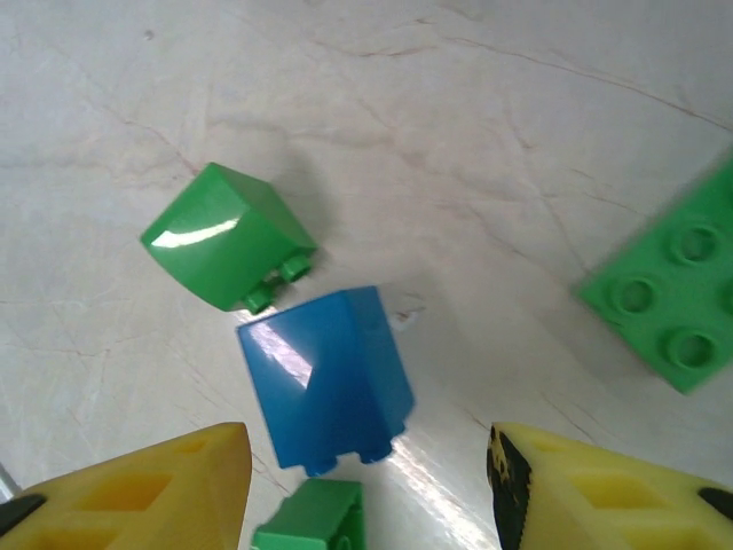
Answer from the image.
[INFO] depth reading for the loose blue brick at pixel (326, 378): 11.0cm
[INFO] distance from camera to the point at (623, 128): 11.8cm
[INFO] nearer the camera, the point at (57, 163) or the green brick at pixel (223, 235): The green brick at pixel (223, 235)
[INFO] the point at (28, 478) distance from viewpoint: 18.3cm
